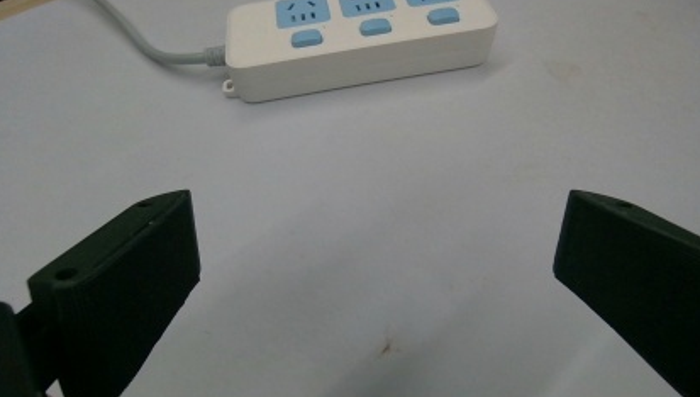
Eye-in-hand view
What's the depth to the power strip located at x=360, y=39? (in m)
0.219 meters, roughly.
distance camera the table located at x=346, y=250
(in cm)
Approximately 17.5 centimeters.
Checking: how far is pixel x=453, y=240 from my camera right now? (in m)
About 0.174 meters from the camera.
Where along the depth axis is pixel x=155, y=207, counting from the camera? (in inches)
Its depth is about 3.2 inches.
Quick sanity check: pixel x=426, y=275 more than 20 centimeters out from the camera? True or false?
false
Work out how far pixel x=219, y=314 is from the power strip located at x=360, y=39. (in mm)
169 millimeters
